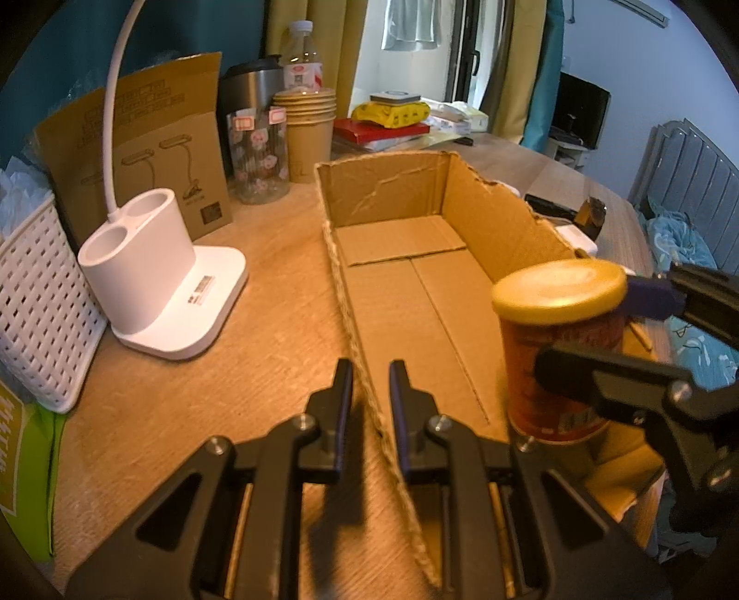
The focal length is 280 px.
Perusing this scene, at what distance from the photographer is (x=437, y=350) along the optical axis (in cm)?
16.4

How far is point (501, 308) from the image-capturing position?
89 mm

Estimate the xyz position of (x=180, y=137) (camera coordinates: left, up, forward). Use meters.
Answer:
(0.156, 0.134, 0.169)

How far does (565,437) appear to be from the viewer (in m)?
0.081

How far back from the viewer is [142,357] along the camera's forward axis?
0.142 meters

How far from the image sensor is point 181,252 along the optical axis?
172mm

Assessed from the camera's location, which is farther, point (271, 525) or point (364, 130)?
point (364, 130)

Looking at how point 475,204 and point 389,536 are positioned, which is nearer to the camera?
point 389,536

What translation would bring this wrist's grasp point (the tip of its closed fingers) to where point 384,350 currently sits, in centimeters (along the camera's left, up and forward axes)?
(-1.0, 0.4, 3.4)

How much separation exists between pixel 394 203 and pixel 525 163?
0.410 metres

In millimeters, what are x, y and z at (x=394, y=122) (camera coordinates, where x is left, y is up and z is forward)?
(-43, 286, 395)

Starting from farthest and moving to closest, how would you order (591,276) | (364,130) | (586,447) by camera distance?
(364,130) > (586,447) > (591,276)

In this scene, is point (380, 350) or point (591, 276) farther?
point (380, 350)

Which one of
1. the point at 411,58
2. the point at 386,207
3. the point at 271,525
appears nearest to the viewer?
the point at 271,525

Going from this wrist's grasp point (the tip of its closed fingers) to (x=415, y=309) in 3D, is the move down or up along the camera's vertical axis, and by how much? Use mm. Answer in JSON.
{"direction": "up", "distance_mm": 28}

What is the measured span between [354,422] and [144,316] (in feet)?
0.486

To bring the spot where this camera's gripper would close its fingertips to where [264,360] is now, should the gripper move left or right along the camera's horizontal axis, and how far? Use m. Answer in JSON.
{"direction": "left", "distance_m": 0.060}

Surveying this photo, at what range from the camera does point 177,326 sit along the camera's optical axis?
150mm

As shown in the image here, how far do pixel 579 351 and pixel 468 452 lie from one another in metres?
0.042

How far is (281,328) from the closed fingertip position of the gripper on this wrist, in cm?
7.0

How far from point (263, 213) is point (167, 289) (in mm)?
143

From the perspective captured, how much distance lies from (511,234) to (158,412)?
0.828ft

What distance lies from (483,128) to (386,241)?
0.601 meters

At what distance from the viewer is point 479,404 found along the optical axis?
0.140m

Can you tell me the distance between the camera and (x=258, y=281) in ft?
0.658

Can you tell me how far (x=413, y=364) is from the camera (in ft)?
0.520

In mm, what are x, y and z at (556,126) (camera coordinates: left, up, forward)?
(-1182, 1081, 1237)
